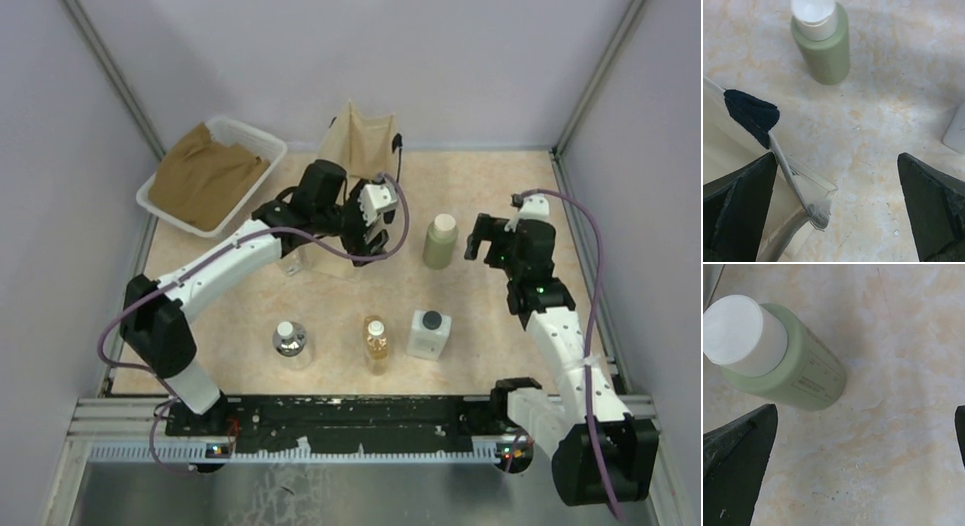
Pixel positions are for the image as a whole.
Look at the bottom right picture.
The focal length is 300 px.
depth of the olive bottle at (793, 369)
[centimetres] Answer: 21.0 centimetres
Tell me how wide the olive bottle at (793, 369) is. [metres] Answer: 0.065 metres
